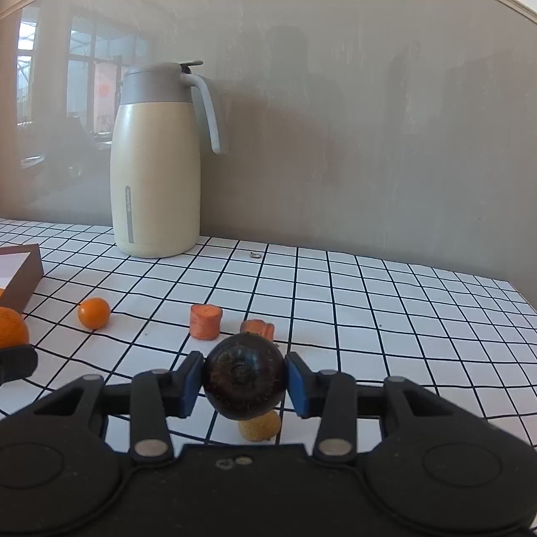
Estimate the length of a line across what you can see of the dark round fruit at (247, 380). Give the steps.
True size: about 3.7 cm
Endpoints: (226, 338), (263, 413)
Size in the image = sqrt((263 - 226)^2 + (413 - 338)^2) = 84 px
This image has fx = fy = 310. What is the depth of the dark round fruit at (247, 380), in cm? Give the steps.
Depth = focal length * true size / size in the image = 310 * 3.7 / 84 = 13.7 cm
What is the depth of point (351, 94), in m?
0.394
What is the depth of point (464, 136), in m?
0.377
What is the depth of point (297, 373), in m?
0.113
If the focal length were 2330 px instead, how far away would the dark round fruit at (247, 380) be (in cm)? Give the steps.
Depth = focal length * true size / size in the image = 2330 * 3.7 / 84 = 102.6 cm
